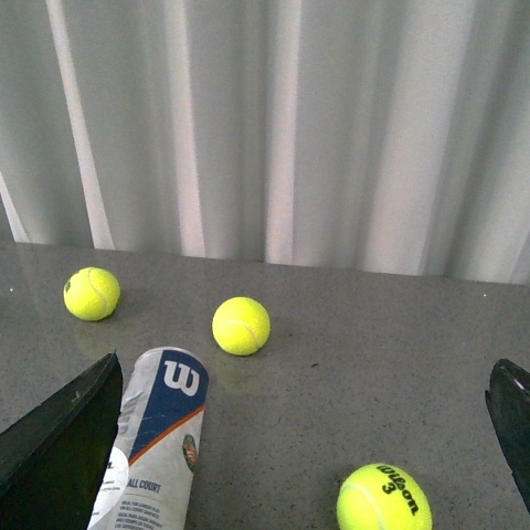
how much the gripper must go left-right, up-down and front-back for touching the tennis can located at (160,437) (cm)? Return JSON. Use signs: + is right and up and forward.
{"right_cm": -8.7, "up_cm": -21.2, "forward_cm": 15.2}
